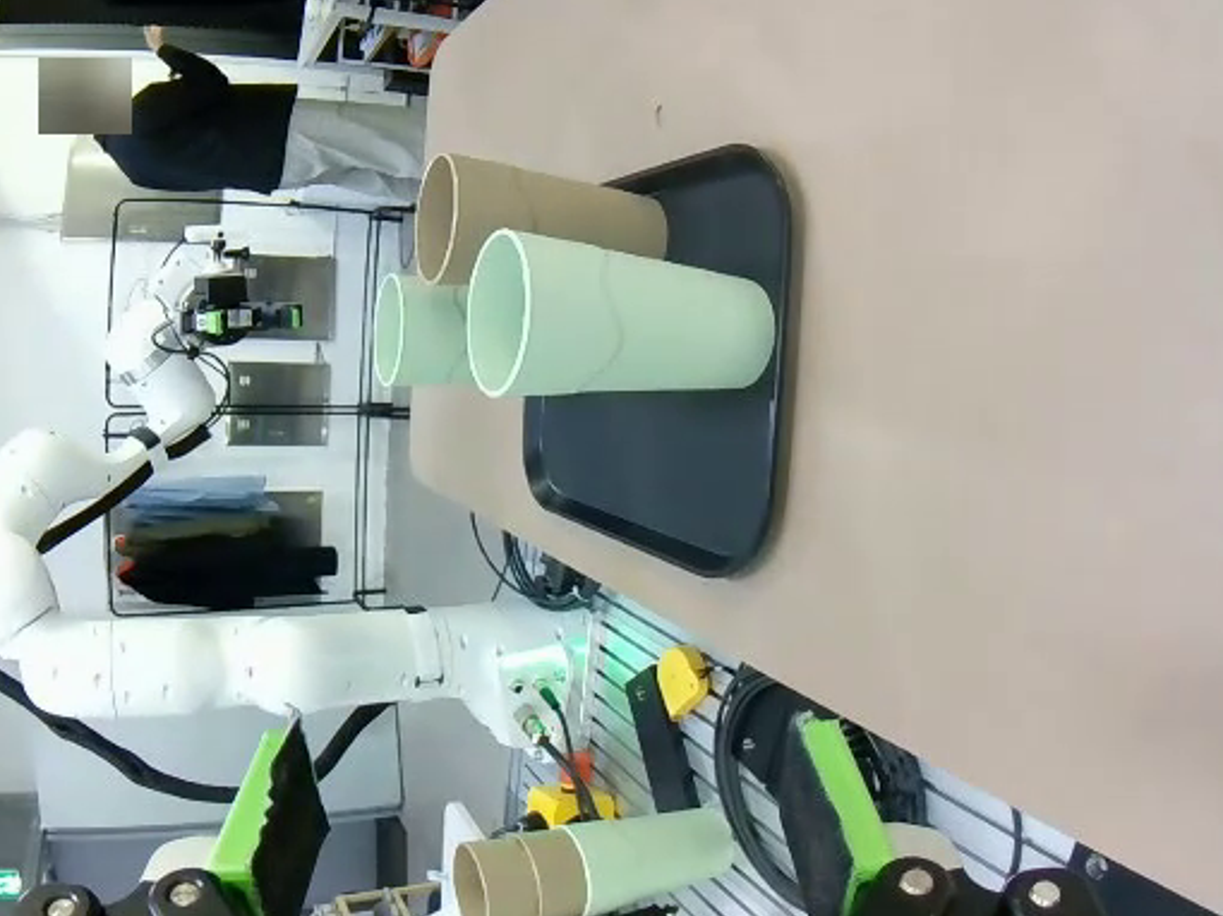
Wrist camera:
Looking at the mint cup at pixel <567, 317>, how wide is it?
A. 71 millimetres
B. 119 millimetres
A.
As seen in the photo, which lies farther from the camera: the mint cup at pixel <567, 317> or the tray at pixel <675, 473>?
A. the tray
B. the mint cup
A.
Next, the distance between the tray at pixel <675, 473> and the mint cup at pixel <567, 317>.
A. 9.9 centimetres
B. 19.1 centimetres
B.
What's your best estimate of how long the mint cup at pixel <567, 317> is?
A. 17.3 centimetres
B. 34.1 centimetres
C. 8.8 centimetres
A.
